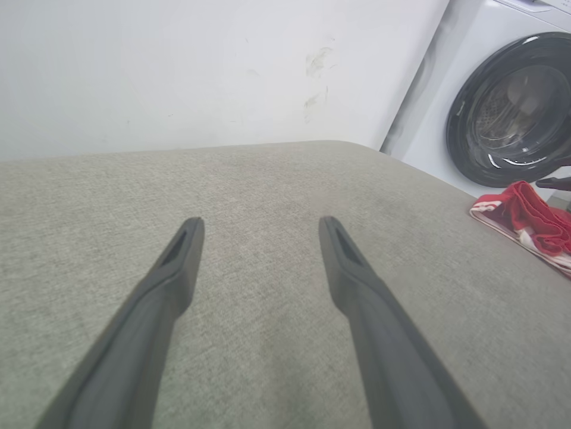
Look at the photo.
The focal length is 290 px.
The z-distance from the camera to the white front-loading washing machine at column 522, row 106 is 0.947 m.
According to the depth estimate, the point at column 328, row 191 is 0.311 m from the camera.
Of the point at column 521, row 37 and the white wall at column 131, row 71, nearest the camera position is the white wall at column 131, row 71.
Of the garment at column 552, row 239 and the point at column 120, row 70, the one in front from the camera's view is the garment at column 552, row 239.
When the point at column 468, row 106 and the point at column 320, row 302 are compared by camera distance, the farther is the point at column 468, row 106.
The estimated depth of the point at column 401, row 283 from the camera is 0.210 m.
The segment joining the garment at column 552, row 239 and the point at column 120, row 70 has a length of 0.591 m.
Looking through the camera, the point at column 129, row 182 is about 0.231 m away.
